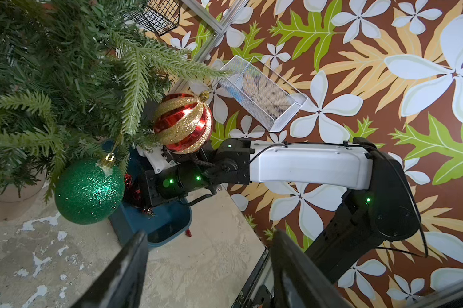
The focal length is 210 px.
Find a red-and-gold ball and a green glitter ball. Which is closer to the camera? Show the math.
Red-and-gold ball: at (184, 121), depth ≈ 23.4 cm
Green glitter ball: at (89, 192), depth ≈ 17.5 cm
Depths: 17.5 < 23.4
Closer to the camera: green glitter ball
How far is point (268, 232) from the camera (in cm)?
76.8
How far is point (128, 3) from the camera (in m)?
0.221
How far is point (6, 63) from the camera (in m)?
0.231
